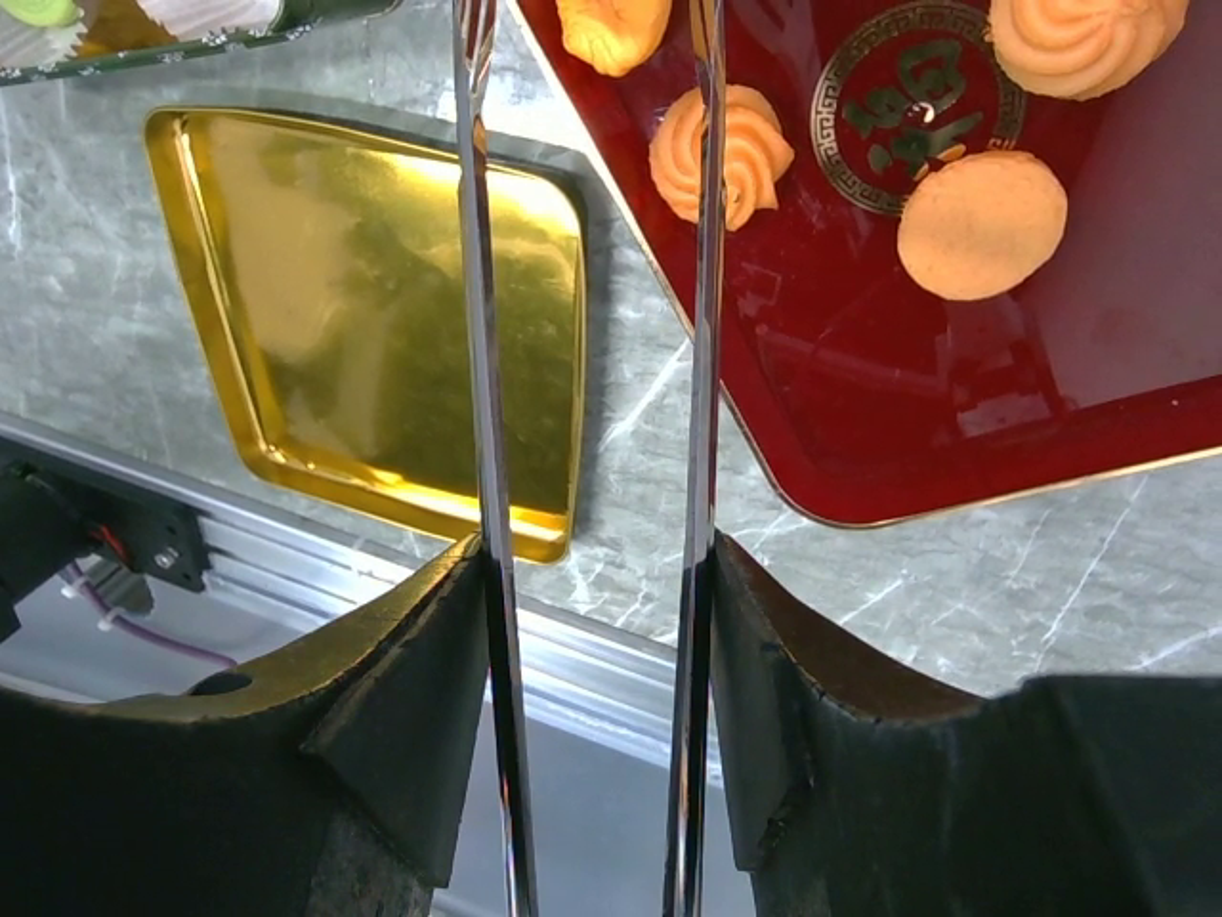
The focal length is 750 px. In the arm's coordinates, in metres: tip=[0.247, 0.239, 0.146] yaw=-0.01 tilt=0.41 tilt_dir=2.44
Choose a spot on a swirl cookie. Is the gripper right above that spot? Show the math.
Swirl cookie: pixel (1066, 48)
Where the gripper would land: (738, 297)
Error right in the image ~ 0.075 m
Error up in the image ~ 0.078 m
Image right, in the arm's axes = (cos(yaw), sin(yaw)) = (cos(-0.01), sin(-0.01)) = (1.000, -0.010)
Image up, in the arm's axes = (-sin(yaw), cos(yaw)) = (0.010, 1.000)
Move = error right * image right + error up * image up = 0.075 * (1.000, -0.010) + 0.078 * (0.010, 1.000) = (0.076, 0.077) m
New position = tip + move = (0.247, 0.239) + (0.076, 0.077) = (0.323, 0.316) m
Length of the move = sqrt(0.076**2 + 0.077**2) = 0.108 m
Lined up (within 0.02 m)? 0.108 >= 0.02, so no
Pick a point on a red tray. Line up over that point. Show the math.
Red tray: pixel (888, 402)
Where the gripper would land: (738, 297)
Error right in the image ~ 0.054 m
Error up in the image ~ -0.031 m
Image right, in the arm's axes = (cos(yaw), sin(yaw)) = (cos(-0.01), sin(-0.01)) = (1.000, -0.010)
Image up, in the arm's axes = (-sin(yaw), cos(yaw)) = (0.010, 1.000)
Move = error right * image right + error up * image up = 0.054 * (1.000, -0.010) + (-0.031) * (0.010, 1.000) = (0.054, -0.032) m
New position = tip + move = (0.247, 0.239) + (0.054, -0.032) = (0.301, 0.207) m
Length of the move = sqrt(0.054**2 + (-0.032)**2) = 0.063 m
Lined up to begin with (within 0.02 m)? 0.063 >= 0.02, so no
